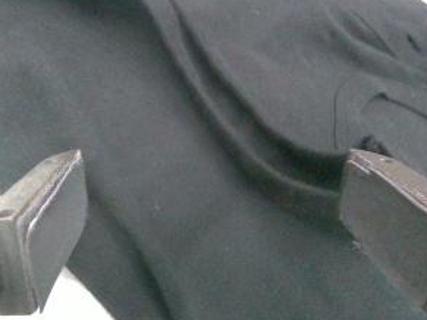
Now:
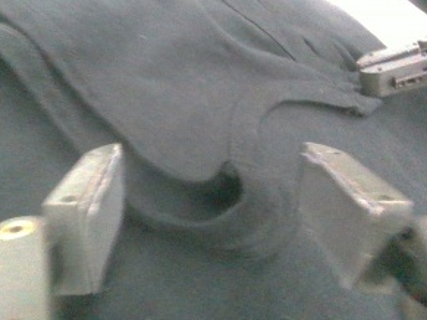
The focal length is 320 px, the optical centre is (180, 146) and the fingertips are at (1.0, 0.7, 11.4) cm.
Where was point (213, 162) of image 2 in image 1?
[320, 144]
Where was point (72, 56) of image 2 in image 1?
[201, 20]
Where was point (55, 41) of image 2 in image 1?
[189, 4]
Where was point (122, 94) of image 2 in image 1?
[238, 64]
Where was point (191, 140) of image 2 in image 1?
[301, 119]
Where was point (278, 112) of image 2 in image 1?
[376, 105]
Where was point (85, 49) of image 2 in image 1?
[211, 15]
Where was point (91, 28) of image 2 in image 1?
out of view
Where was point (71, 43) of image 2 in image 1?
[201, 8]
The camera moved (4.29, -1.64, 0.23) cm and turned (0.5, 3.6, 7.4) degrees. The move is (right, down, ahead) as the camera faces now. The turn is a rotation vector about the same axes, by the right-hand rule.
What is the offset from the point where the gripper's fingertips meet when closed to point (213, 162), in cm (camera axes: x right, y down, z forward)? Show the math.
Match in image 1: (320, 144)
Lens distortion: small
Without the rotation = (320, 144) rotated by (-0.5, -3.6, -7.4) degrees = (295, 131)
Disparity in x = 295 - 213 = 82 px
Pixels from centre = 295 - 180 = 115 px
Depth = (focal length × move right - pixels from centre × move ahead) / disparity = (320 × 4.29 - 115 × 0.23) / 82 = (1372.8 - 26.45) / 82 = 1346.35 / 82 = 16.4 cm
Right of the camera = (x - centre x) × depth / focal length = (213 - 180) × 16.4 / 320 = 1.7 cm
Down from the camera = (y - centre y) × depth / focal length = (162 - 146) × 16.4 / 320 = 0.8 cm
Offset = (right, down, depth) - fingertips = (1.7, 0.8, 16.4) - (1.0, 0.7, 11.4) = (0.7, 0.1, 5.0) cm
Between the fingers? no
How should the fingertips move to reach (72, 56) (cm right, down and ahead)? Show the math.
Match in image 1: (201, 20)
Lens distortion: small
Without the rotation = (201, 20) rotated by (-0.5, -3.6, -7.4) degrees = (165, 23)
Disparity in x = 165 - 72 = 93 px
Pixels from centre = 165 - 180 = -15 px
Depth = (focal length × move right - pixels from centre × move ahead) / disparity = (320 × 4.29 - (-15) × 0.23) / 93 = (1372.8 - (-3.45)) / 93 = 1376.25 / 93 = 14.8 cm
Right of the camera = (x - centre x) × depth / focal length = (72 - 180) × 14.8 / 320 = -5.0 cm
Down from the camera = (y - centre y) × depth / focal length = (56 - 146) × 14.8 / 320 = -4.2 cm
Offset = (right, down, depth) - fingertips = (-5.0, -4.2, 14.8) - (1.0, 0.7, 11.4) = (-6.0, -4.9, 3.4) cm
Between the fingers? no
